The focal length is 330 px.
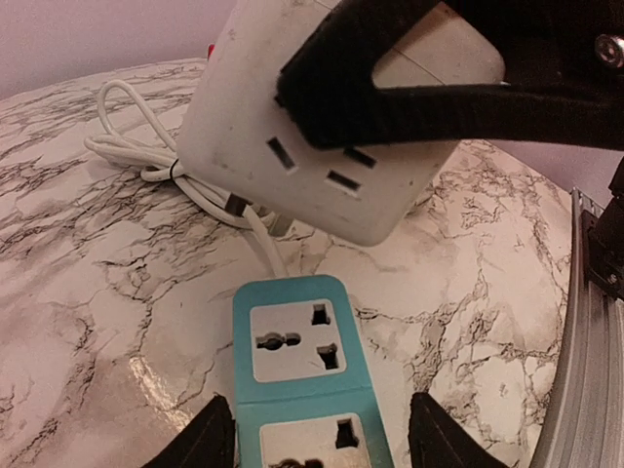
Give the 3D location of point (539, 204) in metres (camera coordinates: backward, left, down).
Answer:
(-0.366, -0.292, -0.048)

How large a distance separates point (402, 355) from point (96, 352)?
0.510ft

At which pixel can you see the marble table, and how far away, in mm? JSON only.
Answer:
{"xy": [88, 292], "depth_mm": 149}

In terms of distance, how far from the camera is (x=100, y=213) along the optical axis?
0.640ft

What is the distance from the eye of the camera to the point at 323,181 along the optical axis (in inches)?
2.64

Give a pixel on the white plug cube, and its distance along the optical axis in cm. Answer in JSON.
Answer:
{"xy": [244, 97], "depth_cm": 5.6}

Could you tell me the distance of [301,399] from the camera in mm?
101

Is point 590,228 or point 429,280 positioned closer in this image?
point 429,280

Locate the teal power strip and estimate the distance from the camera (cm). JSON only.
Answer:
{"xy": [292, 385], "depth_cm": 10.5}

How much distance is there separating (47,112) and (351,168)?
1.446ft

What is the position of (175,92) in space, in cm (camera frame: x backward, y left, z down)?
(-38.7, 19.2, -20.1)

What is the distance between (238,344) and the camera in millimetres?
118

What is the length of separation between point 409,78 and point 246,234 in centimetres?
17.1

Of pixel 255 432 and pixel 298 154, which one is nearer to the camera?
pixel 298 154

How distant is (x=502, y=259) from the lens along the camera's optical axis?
251 mm

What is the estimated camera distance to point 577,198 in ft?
1.45

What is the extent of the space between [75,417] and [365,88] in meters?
0.16

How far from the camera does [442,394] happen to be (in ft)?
0.49

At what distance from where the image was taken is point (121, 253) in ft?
0.57

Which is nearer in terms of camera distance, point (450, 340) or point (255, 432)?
point (255, 432)
